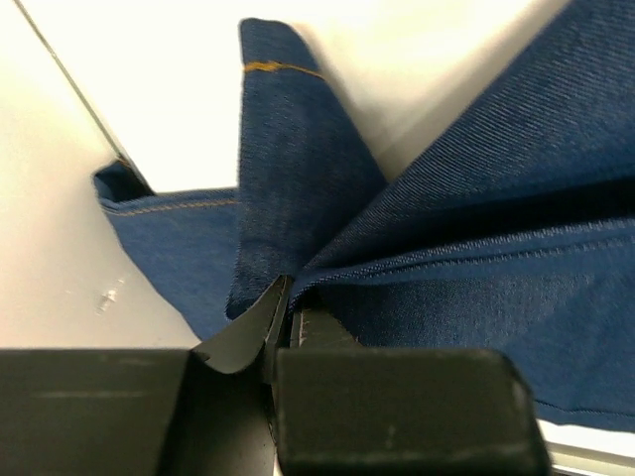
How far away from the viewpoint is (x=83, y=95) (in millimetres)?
173

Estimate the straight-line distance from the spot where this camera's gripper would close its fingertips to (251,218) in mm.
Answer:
38

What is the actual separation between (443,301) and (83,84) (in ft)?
0.606

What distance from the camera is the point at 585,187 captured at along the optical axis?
13.0 cm

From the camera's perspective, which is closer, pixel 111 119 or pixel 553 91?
pixel 553 91

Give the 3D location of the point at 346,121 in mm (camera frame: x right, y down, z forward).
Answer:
(13, -44, 141)

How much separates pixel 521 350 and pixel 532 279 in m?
0.056

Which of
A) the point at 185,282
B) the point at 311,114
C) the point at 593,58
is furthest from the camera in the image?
the point at 185,282

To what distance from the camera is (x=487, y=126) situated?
0.121 meters

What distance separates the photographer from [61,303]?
22.6 cm

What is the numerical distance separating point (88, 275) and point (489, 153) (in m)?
0.233

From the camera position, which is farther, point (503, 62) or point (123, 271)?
point (123, 271)

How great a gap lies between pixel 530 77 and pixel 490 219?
0.053 meters

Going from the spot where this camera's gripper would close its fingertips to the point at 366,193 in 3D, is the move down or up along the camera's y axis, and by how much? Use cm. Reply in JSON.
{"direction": "up", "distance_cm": 3.6}

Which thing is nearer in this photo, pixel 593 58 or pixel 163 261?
pixel 593 58

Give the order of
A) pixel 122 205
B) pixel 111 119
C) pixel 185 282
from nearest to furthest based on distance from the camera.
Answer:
pixel 111 119 < pixel 122 205 < pixel 185 282

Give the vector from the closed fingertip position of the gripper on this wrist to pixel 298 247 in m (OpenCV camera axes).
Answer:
(0.000, -0.014, 0.020)

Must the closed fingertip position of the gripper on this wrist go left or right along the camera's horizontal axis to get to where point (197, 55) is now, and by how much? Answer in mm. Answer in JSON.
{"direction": "left", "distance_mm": 36}

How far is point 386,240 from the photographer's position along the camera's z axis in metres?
0.149

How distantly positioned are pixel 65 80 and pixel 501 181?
0.191m

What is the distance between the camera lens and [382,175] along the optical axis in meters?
0.154

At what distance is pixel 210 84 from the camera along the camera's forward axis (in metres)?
0.148

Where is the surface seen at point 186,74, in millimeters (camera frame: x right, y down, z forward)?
(-48, -64, 148)

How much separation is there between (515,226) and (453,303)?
0.047m

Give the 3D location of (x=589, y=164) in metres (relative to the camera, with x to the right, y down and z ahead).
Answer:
(0.090, -0.025, 0.123)

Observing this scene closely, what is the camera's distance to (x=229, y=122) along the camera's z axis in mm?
158

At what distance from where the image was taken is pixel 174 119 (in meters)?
0.166
